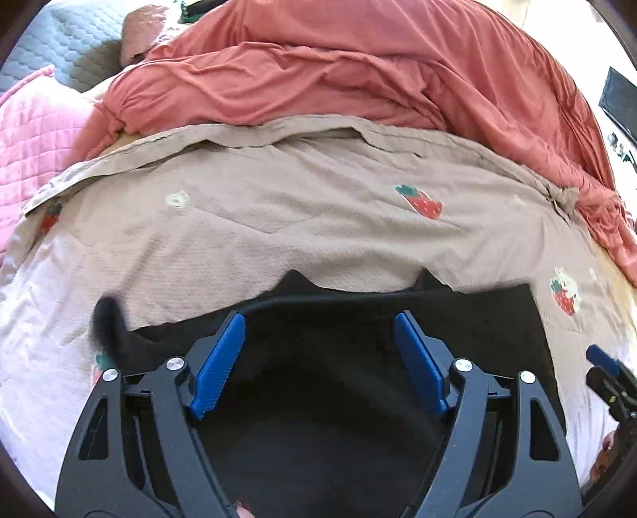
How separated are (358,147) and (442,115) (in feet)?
0.838

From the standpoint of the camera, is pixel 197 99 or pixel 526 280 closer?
pixel 526 280

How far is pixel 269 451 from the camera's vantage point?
0.117m

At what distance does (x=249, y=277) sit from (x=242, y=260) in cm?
2.0

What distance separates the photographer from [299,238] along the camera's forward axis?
0.241 m

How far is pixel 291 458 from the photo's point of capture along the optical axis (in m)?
0.115

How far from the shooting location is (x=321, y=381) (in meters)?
0.146

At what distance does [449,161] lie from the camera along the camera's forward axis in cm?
36.9

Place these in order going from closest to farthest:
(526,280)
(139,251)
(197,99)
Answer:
(139,251)
(526,280)
(197,99)

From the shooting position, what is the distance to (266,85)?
1.040 feet

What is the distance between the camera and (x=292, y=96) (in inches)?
13.07

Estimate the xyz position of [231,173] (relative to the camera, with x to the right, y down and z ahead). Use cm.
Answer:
(-11.3, -10.5, 29.4)

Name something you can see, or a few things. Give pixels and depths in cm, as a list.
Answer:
- black garment (339,399): 14.1 cm
- beige strawberry-print bedspread (319,219): 26.0 cm

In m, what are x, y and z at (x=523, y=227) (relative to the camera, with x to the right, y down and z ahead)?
(0.354, -0.046, 0.311)

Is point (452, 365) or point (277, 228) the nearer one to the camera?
point (452, 365)

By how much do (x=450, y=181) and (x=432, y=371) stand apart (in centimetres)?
35.0

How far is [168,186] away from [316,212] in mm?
199

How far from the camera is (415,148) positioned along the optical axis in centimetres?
37.0
